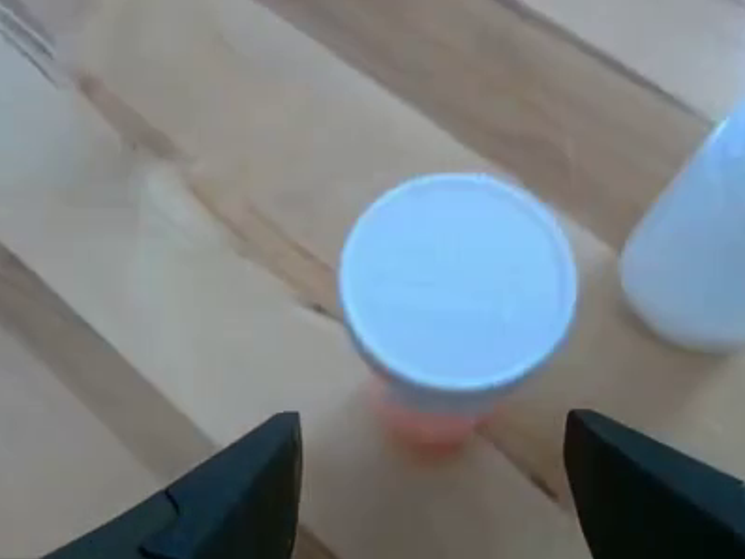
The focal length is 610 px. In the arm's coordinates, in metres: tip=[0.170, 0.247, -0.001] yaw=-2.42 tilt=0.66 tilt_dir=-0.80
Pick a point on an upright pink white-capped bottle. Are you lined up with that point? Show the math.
Upright pink white-capped bottle: pixel (458, 293)
Where the gripper would land if lowered vertically: (443, 432)
Offset right in the picture ≈ -0.001 m
Offset up in the picture ≈ 0.010 m
Picture right, in the arm's axes = (cos(yaw), sin(yaw)) = (cos(-2.42), sin(-2.42)) = (-0.751, -0.661)
Picture up, in the arm's axes = (-sin(yaw), cos(yaw)) = (0.661, -0.751)
Move = offset right × picture right + offset up × picture up = -0.001 × (-0.751, -0.661) + 0.010 × (0.661, -0.751) = (0.007, -0.007) m
Goal = tip + move = (0.170, 0.247) + (0.007, -0.007) = (0.177, 0.240) m
Distance to move = √(0.007² + (-0.007)²) = 0.010 m
Lined up (within 0.02 m)? 0.010 < 0.02, so yes
